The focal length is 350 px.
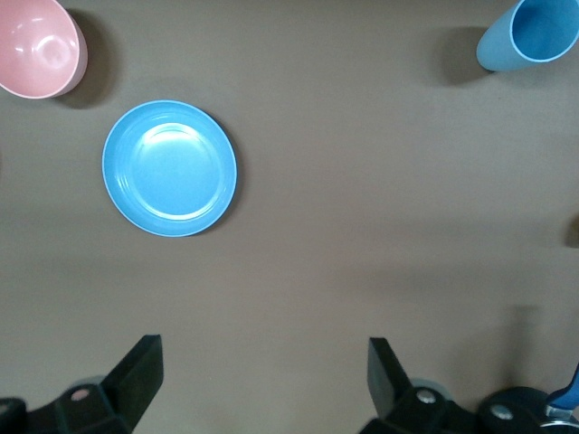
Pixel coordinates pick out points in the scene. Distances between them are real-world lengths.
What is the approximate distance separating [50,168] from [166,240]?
208mm

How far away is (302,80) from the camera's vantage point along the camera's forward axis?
495 millimetres

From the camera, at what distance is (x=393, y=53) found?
48.4 cm

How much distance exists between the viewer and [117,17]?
488mm

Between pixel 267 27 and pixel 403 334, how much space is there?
50.9 cm

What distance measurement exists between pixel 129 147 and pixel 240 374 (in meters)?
0.41

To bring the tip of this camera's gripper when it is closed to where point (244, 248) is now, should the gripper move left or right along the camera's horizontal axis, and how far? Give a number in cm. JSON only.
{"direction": "left", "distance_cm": 6.3}

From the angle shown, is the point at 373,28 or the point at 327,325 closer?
the point at 373,28

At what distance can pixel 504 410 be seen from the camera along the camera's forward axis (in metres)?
0.10

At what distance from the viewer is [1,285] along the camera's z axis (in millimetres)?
576

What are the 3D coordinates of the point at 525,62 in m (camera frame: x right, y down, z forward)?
(0.271, -0.181, 0.402)

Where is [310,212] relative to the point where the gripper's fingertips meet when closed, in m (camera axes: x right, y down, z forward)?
(0.039, -0.069, 0.367)

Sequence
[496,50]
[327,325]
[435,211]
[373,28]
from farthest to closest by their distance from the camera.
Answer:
[327,325] → [435,211] → [373,28] → [496,50]

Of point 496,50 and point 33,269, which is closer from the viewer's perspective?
point 496,50

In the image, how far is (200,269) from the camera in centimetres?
55.7

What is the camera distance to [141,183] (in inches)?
20.77

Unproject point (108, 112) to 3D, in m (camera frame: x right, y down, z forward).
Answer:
(-0.272, -0.157, 0.515)

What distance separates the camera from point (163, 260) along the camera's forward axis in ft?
1.83

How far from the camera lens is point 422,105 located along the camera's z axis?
495 mm

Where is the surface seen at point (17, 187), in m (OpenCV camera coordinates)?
(-0.429, -0.048, 0.543)

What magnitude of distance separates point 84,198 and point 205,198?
0.19m

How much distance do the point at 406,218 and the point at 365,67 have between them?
8.90 inches

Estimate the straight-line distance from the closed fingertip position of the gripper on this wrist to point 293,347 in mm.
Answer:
442

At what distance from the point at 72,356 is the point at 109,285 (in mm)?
155

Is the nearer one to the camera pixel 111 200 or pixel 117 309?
pixel 111 200

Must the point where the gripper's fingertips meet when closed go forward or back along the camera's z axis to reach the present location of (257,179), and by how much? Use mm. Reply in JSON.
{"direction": "forward", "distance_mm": 361}

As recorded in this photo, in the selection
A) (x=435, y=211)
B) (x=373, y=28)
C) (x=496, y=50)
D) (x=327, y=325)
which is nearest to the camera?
(x=496, y=50)
